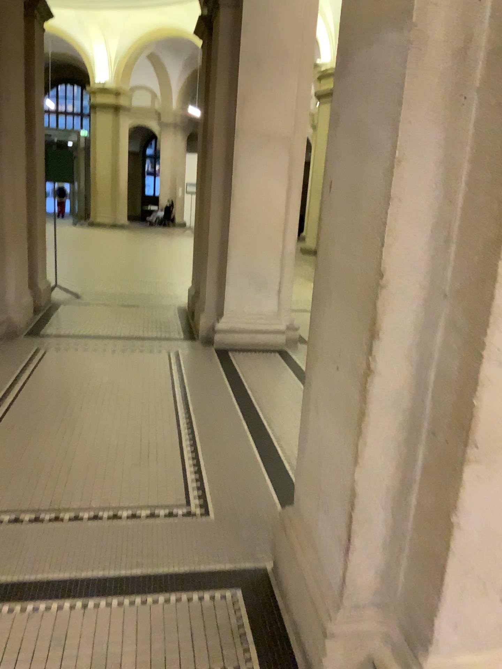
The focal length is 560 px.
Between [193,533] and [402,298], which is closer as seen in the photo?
[402,298]

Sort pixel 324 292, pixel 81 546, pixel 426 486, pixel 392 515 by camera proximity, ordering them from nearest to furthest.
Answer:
pixel 426 486 → pixel 392 515 → pixel 324 292 → pixel 81 546

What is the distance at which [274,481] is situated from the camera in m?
2.87

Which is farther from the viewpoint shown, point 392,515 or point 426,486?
point 392,515

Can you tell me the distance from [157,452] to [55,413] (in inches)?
32.7

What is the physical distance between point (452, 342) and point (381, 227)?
0.33m

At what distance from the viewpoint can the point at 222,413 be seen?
373cm

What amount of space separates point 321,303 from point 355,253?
0.30 m

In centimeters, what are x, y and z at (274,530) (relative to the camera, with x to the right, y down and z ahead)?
(10, 83, 228)

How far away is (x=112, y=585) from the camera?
79.6 inches

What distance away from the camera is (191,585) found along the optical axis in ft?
6.71

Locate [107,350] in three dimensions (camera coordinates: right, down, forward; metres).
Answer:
(-1.26, 0.20, 4.92)

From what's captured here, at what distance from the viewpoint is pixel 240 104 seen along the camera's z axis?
4902 mm

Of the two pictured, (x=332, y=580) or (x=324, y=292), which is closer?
(x=332, y=580)

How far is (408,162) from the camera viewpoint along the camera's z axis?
4.30ft

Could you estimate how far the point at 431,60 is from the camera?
1.27 m

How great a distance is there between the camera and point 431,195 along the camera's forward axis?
1.34 metres

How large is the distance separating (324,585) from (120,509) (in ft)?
3.80

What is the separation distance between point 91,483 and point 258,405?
152cm

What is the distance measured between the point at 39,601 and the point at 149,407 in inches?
73.2

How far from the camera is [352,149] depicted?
1556 mm

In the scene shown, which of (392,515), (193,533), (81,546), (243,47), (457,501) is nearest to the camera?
(457,501)

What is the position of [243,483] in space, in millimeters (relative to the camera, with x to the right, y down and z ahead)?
(-35, 790, 2812)
